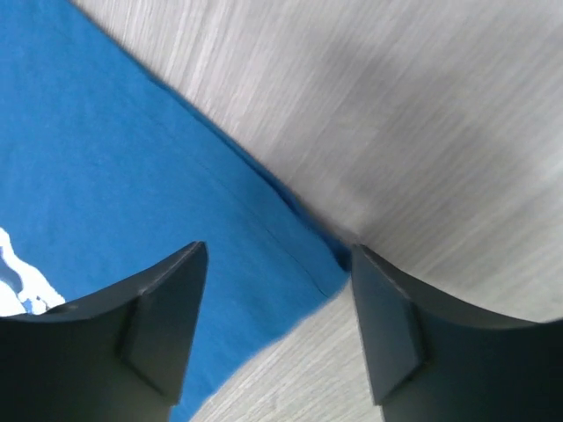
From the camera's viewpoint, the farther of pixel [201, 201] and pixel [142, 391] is pixel [201, 201].
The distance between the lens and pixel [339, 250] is 16 cm.
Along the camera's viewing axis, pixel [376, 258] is 12 cm out.
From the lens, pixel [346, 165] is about 14 cm away.
